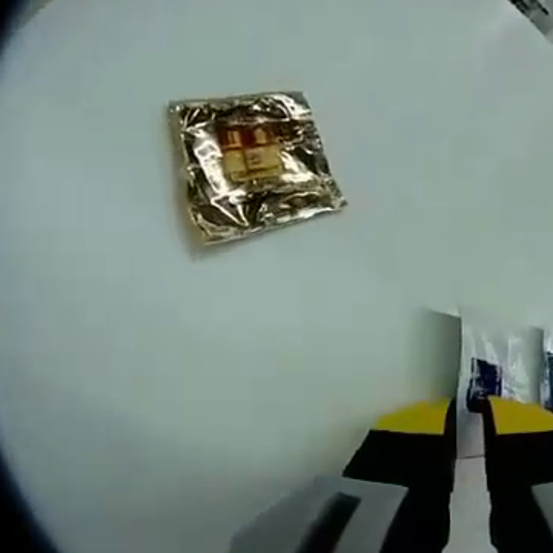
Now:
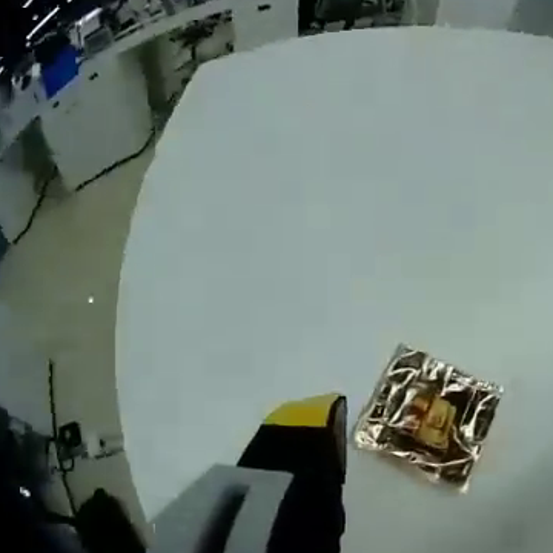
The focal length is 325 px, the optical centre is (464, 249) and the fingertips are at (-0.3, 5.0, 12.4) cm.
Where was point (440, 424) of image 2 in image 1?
[250, 162]
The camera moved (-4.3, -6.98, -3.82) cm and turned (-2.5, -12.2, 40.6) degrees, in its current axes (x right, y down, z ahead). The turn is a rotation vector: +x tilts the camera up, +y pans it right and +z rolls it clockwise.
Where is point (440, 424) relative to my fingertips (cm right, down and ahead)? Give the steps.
Match in image 1: (250, 162)
Lens distortion: significant, but it mostly cancels in the depth
Without the rotation = (250, 162) rotated by (2.5, 12.2, -40.6) degrees = (325, 280)
Parallax in y = 280 - 424 = -144 px
Pixels from centre = 280 - 249 = 31 px
Depth = (focal length × move down - pixels from centre × move ahead) / parallax = (325 × (-6.98) - 31 × (-3.82)) / (-144) = (-2268.5 - (-118.42)) / (-144) = -2150.08 / (-144) = 14.9 cm
Right of the camera ≈ -1.3 cm
Down from the camera ≈ 9.0 cm
Offset = (right, down, depth) - fingertips = (-1.3, 9.0, 14.9) - (-0.3, 5.0, 12.4) = (-1.0, 4.0, 2.5) cm
Between the fingers? no
